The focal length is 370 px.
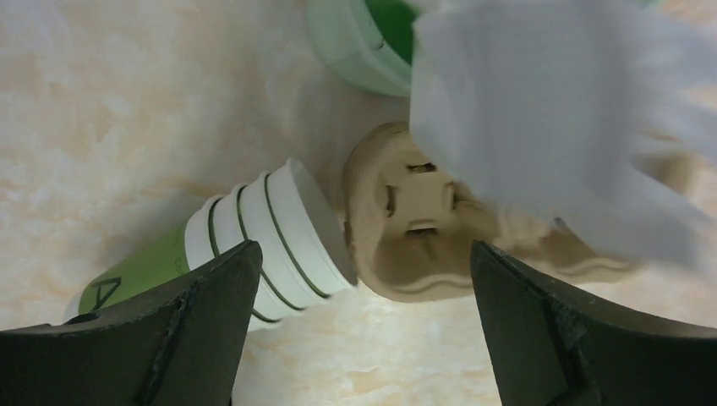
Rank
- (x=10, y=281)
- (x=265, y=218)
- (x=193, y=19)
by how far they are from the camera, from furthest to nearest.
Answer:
(x=10, y=281)
(x=193, y=19)
(x=265, y=218)

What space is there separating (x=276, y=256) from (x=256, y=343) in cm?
15.0

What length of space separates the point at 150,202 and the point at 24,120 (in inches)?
3.30

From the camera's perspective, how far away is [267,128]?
0.250m

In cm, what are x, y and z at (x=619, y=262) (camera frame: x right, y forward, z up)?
(17.1, 24.2, -4.0)

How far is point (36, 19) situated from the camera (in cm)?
20.7

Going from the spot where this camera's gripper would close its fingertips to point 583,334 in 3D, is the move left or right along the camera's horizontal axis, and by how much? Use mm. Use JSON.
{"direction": "right", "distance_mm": 43}

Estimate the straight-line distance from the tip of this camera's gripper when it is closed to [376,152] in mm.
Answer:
65

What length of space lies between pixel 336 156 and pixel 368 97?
4.7 cm

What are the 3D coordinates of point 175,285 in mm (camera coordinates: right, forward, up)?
(-51, 98, -22)

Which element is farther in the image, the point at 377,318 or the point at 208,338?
the point at 377,318

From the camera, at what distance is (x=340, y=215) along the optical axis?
0.888 feet

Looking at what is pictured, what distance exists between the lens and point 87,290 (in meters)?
0.210

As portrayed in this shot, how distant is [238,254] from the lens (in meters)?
0.126

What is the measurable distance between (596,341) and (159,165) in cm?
25.7

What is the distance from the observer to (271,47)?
9.29 inches

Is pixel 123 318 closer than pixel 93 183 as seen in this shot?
Yes

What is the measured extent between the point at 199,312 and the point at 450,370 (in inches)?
12.25

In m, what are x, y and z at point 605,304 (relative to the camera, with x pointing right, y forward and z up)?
(0.057, 0.085, -0.024)

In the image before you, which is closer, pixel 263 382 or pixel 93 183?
pixel 93 183

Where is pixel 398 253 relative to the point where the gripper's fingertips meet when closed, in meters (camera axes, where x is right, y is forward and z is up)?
(0.022, 0.089, -0.013)

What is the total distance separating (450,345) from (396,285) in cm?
16.0

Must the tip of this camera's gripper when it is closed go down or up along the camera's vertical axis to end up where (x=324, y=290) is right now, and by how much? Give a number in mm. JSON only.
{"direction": "down", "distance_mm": 28}

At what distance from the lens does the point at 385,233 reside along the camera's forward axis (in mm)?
247

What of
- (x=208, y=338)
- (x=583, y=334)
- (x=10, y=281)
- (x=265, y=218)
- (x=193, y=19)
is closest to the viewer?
(x=583, y=334)

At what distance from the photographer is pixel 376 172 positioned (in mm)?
196

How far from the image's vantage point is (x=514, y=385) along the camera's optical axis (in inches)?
4.14
